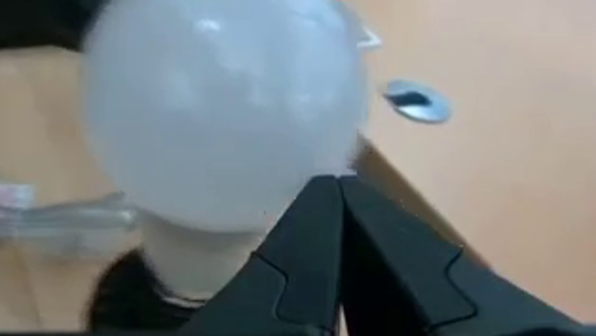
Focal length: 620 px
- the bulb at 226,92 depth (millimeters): 121
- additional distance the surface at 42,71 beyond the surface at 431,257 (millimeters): 479
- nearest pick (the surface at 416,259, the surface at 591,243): surface at 416,259
